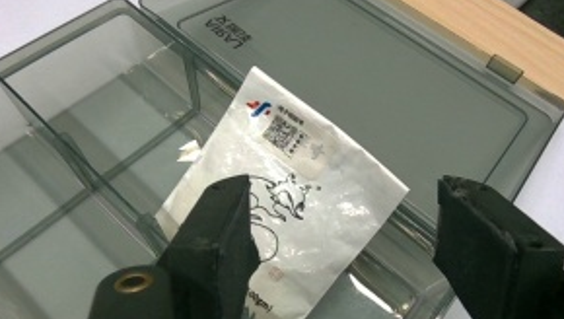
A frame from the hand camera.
> What is the distance between the camera and pixel (446,14)?
31.0 centimeters.
> Work out how far pixel (123,318) is from the camera's viewpoint.
6.0 centimeters.
> Okay, pixel (518,96) versus pixel (129,275): which one's closer to the camera?
Pixel (129,275).
> Depth order question: does pixel (4,67) come after pixel (454,72) going away from the camera? Answer yes or no.
No.
> Estimate depth: pixel (6,135).
20.2 centimeters.
